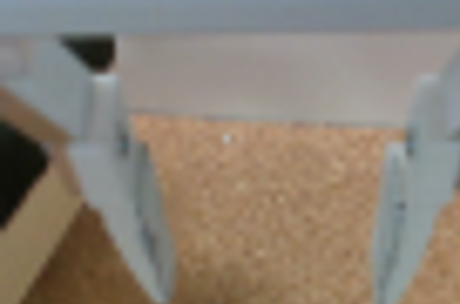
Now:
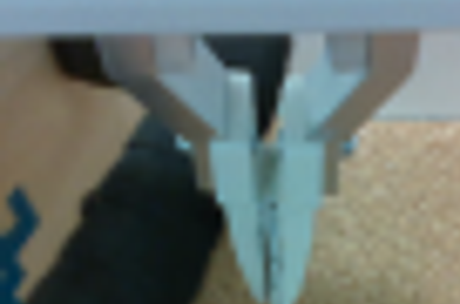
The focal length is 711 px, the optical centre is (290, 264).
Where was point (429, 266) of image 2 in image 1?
[276, 256]
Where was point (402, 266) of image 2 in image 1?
[252, 256]
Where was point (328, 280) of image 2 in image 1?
[183, 268]
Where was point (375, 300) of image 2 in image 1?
[223, 286]
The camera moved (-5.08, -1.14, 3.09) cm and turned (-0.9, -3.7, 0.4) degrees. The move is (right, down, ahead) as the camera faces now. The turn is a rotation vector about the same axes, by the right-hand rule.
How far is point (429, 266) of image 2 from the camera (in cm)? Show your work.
Match in image 1: (276, 256)
Lens distortion: small
Corrected for the turn = (276, 256) rotated by (0.9, 3.7, -0.4) degrees = (322, 245)
Parallax in x = 322 - 429 = -107 px
Pixels from centre = 322 - 290 = 32 px
Depth = (focal length * move right - pixels from centre * move ahead) / parallax = (711 * (-5.08) - 32 * 3.09) / (-107) = (-3611.88 - 98.88) / (-107) = -3710.76 / (-107) = 34.7 cm
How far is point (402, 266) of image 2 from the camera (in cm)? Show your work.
Match in image 1: (252, 256)
Lens distortion: small
Corrected for the turn = (252, 256) rotated by (0.9, 3.7, -0.4) degrees = (298, 245)
Parallax in x = 298 - 402 = -104 px
Pixels from centre = 298 - 290 = 8 px
Depth = (focal length * move right - pixels from centre * move ahead) / parallax = (711 * (-5.08) - 8 * 3.09) / (-104) = (-3611.88 - 24.72) / (-104) = -3636.6 / (-104) = 35.0 cm
